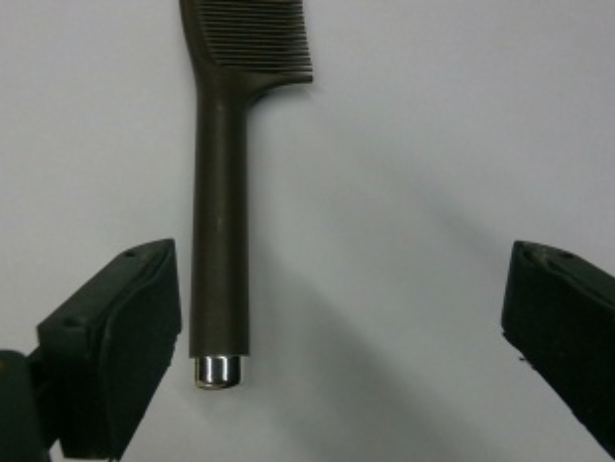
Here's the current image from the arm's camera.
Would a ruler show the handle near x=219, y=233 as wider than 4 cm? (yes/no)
No
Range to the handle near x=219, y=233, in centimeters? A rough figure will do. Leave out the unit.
14
